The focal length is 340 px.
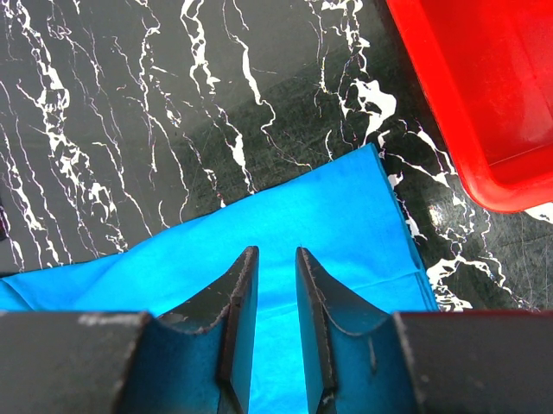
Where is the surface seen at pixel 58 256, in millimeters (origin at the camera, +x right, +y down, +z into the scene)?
(-283, 59, 428)

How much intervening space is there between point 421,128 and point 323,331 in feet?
0.73

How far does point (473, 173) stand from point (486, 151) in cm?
7.9

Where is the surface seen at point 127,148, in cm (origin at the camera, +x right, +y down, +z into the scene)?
(-16.2, -6.6, 35.7)

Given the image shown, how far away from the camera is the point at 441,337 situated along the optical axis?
0.107 ft

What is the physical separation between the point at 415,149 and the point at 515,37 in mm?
92

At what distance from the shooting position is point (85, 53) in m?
0.36

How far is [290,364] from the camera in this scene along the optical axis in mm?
321

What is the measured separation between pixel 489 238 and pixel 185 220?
268 mm

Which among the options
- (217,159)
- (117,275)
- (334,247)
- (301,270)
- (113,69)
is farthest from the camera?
(117,275)

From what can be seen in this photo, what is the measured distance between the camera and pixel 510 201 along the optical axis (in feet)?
0.55

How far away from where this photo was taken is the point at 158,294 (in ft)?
1.20

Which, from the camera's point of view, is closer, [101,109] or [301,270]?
[301,270]

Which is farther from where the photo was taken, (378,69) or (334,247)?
(334,247)

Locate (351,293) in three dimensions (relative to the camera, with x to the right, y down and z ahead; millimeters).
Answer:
(20, 23, 93)

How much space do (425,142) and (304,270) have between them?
0.18 metres

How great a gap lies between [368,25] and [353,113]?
0.212ft

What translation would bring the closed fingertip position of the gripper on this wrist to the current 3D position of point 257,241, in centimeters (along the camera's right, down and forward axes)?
(-1.9, 0.9, 16.2)

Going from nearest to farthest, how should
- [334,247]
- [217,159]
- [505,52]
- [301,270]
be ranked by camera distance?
1. [301,270]
2. [505,52]
3. [334,247]
4. [217,159]

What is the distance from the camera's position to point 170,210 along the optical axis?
13.74 inches

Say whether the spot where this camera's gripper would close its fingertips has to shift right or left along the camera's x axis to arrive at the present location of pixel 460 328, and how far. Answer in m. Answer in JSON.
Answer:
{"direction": "right", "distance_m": 0.020}

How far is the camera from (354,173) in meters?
0.27

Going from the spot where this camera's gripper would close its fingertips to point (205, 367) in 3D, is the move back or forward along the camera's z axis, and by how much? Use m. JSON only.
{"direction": "back", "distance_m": 0.096}

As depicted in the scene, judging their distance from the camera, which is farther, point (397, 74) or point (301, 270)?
point (397, 74)

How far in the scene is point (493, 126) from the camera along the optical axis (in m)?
0.23

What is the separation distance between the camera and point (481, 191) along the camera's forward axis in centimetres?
17.2

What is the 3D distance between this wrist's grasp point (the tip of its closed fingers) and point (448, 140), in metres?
0.11
